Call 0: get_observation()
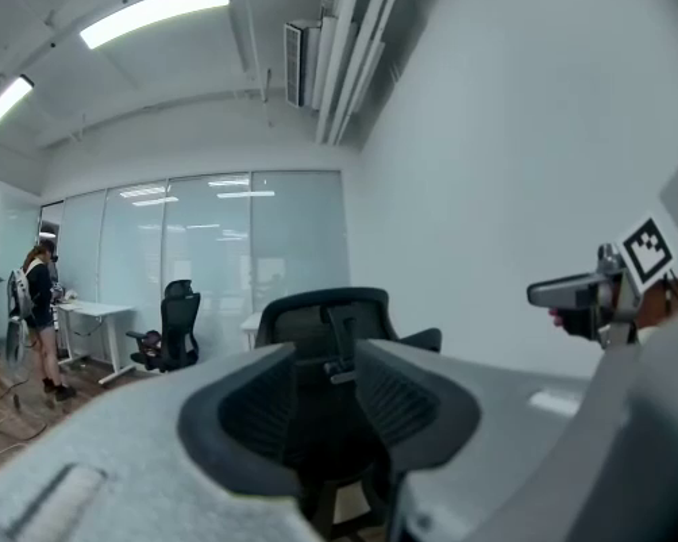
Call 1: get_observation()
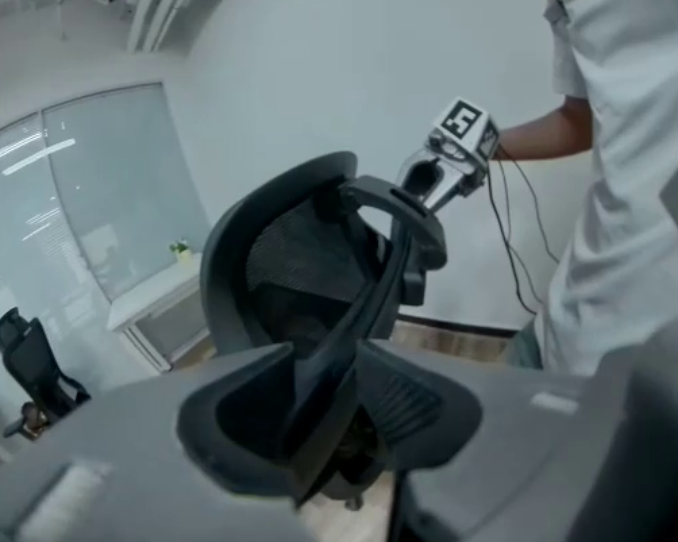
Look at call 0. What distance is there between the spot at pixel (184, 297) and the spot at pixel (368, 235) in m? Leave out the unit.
1.94
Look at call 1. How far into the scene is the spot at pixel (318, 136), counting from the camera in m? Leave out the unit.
0.96
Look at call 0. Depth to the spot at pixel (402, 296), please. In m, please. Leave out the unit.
1.67
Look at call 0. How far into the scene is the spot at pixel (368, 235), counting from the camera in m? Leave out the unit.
2.27
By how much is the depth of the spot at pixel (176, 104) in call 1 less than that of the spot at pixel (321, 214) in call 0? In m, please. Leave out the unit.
1.09
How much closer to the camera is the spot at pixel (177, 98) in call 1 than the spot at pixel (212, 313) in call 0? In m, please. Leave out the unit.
0.87
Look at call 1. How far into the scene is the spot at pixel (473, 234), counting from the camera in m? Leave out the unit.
0.89
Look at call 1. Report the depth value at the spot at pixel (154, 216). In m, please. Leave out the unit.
1.20
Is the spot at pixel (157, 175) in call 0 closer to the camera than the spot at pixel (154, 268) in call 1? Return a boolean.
False
